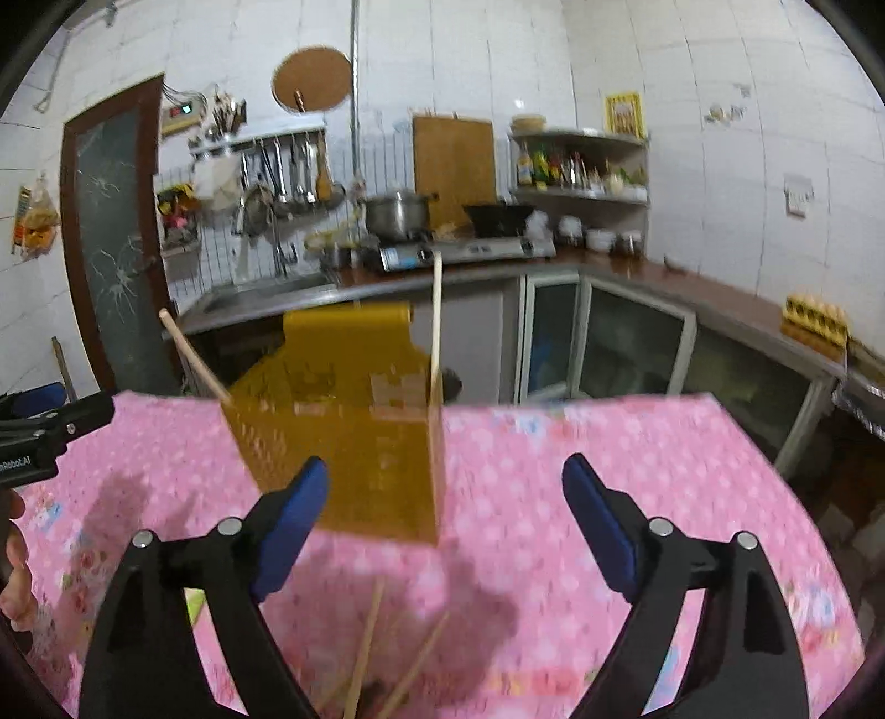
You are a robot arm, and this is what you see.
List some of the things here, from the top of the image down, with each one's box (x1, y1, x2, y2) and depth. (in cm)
- rectangular wooden cutting board: [413, 116, 497, 230], 141.8 cm
- silver cooking pot: [363, 190, 439, 243], 111.7 cm
- gas stove: [366, 237, 556, 272], 103.8 cm
- metal sink: [201, 273, 336, 313], 104.0 cm

